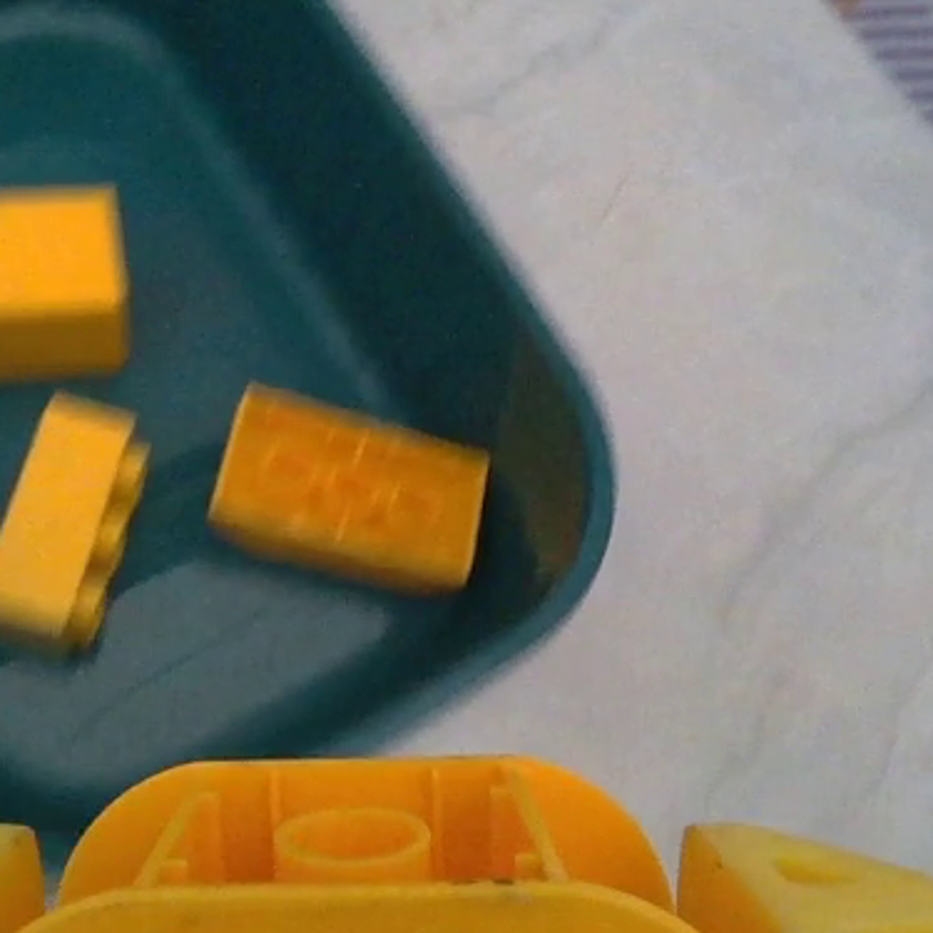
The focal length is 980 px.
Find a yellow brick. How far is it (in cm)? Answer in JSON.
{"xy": [327, 488], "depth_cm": 23.7}
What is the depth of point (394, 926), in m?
0.06
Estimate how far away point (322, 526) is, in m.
0.23
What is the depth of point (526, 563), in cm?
22.6
